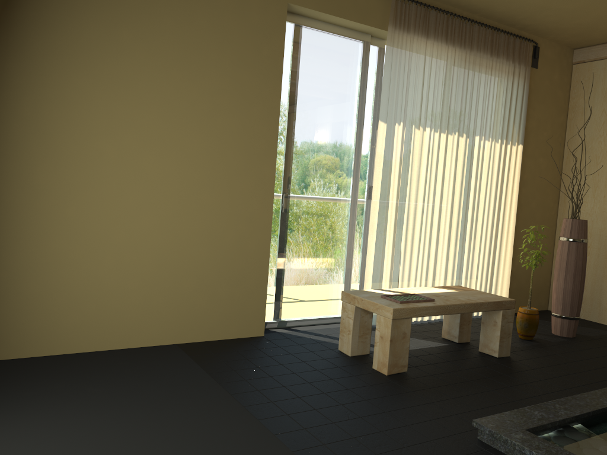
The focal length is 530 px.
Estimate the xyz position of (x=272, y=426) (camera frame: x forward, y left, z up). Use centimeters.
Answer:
(232, 14, -91)

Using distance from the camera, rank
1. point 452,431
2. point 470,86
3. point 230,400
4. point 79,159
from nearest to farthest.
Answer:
point 452,431 → point 230,400 → point 79,159 → point 470,86

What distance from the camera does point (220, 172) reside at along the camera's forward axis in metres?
3.44

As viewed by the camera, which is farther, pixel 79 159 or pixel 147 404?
pixel 79 159

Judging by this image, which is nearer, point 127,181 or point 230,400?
point 230,400

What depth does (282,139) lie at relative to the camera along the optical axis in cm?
385

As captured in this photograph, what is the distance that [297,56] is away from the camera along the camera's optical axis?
385cm

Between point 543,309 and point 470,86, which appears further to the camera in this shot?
point 543,309

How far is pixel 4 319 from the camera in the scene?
2.86 meters

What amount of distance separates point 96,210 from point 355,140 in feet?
6.73

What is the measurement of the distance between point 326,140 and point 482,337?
1.84 metres

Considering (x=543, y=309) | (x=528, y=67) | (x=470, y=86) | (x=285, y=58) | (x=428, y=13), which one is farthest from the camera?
(x=543, y=309)

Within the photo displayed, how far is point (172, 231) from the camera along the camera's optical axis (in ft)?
10.8

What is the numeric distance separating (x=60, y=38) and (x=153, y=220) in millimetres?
1133

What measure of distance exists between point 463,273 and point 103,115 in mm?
3255

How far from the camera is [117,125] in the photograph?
10.1ft

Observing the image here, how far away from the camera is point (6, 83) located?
2.77 metres

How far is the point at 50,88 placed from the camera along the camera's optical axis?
9.46ft

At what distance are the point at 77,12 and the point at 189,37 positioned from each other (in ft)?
2.12

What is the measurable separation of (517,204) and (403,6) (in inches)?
86.5

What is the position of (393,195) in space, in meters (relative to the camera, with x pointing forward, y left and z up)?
(4.16, -0.72, 0.19)

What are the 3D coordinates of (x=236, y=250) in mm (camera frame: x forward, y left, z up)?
(3545, 454, -208)

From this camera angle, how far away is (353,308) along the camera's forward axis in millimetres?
3373
